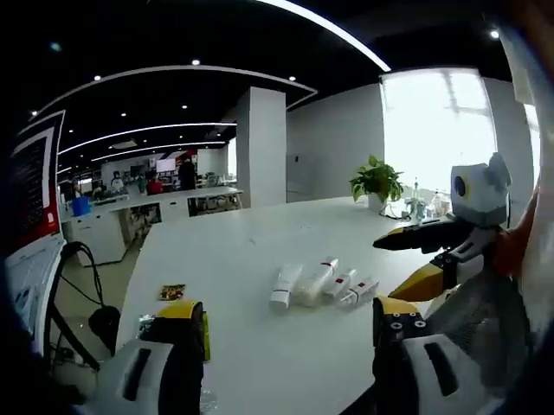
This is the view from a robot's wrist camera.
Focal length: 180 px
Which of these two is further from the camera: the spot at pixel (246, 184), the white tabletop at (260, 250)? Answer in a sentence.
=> Of the pair the spot at pixel (246, 184) and the white tabletop at (260, 250), the one farther out is the spot at pixel (246, 184).
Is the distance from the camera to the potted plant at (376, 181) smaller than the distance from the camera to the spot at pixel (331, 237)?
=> no
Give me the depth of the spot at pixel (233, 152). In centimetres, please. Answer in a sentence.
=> The spot at pixel (233, 152) sits 452.7cm from the camera.
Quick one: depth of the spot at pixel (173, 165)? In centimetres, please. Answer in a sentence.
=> The spot at pixel (173, 165) lies at roughly 420.3cm from the camera.
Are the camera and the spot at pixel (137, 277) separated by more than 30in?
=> no
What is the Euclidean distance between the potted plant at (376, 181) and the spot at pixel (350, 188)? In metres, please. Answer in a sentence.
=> Taking depth into account, the potted plant at (376, 181) and the spot at pixel (350, 188) are 1.935m apart.
